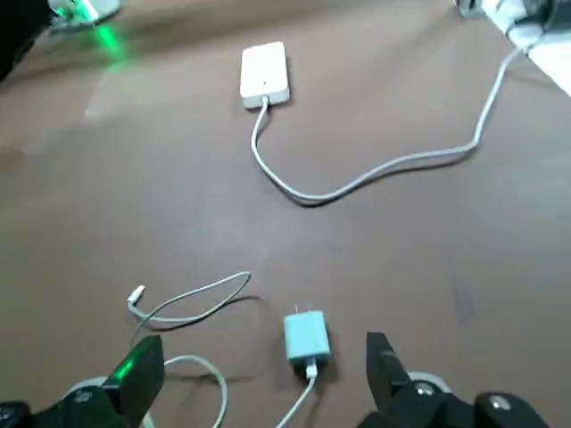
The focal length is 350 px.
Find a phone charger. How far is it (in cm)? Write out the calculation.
Position in the image: (264, 69)
Opposite edges: (241, 77), (286, 72)
Size in the image = √((286 - 241)² + (77 - 72)²) = 45 px
Actual size ≈ 8.8 cm
Depth = focal length × actual size / size in the image = 350 × 8.8 / 45 = 68.4 cm
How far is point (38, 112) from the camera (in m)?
0.793
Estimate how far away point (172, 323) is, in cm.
40.3
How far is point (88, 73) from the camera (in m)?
0.878
